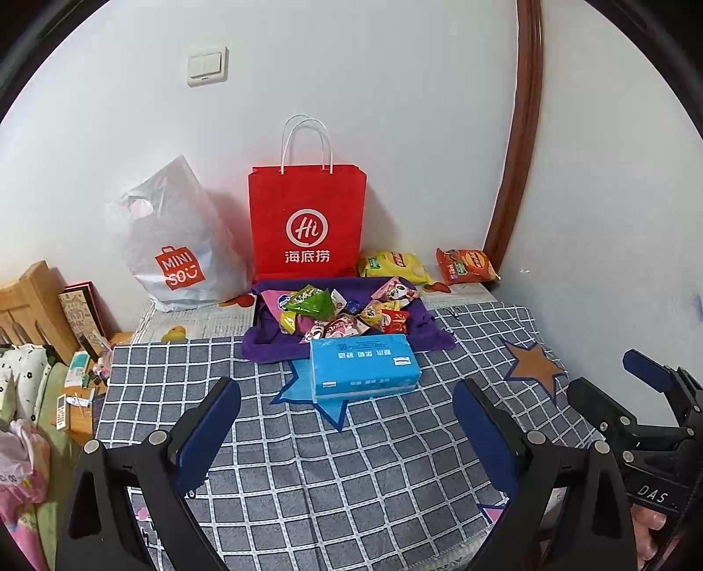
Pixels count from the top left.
(1) Would it be wrong to say the white plastic bag at pixel (175, 245) is in the left half of the picture?
Solution: no
(2) Does the left side of the frame lie nearer to the white plastic bag at pixel (175, 245) than the right side does?
Solution: yes
